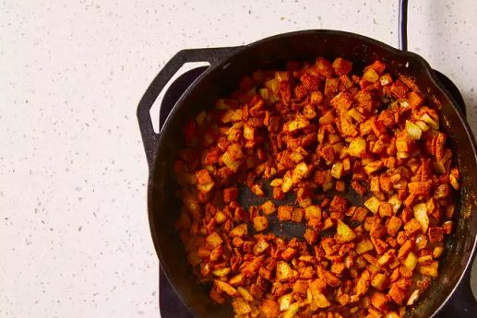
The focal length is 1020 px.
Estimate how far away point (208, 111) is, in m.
1.008
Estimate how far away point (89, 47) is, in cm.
104.1
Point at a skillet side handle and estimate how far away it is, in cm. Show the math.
Location: (162, 82)
Endpoints: (141, 138), (201, 49)
Apparent size = √((201 - 141)² + (138 - 49)²) = 107 px
Actual size ≈ 9.8 cm
Distance = focal length · actual size / apparent size = 1020 · 9.8 / 107 = 93.4 cm
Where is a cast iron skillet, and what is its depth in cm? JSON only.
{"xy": [451, 263], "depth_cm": 99.3}
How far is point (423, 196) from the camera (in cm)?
98.1
